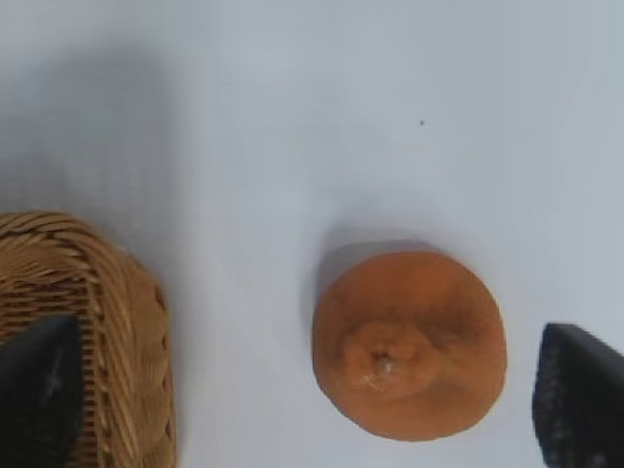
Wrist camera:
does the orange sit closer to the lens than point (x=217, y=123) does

yes

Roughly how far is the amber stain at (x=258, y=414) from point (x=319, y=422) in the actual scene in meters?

no amber stain in this image

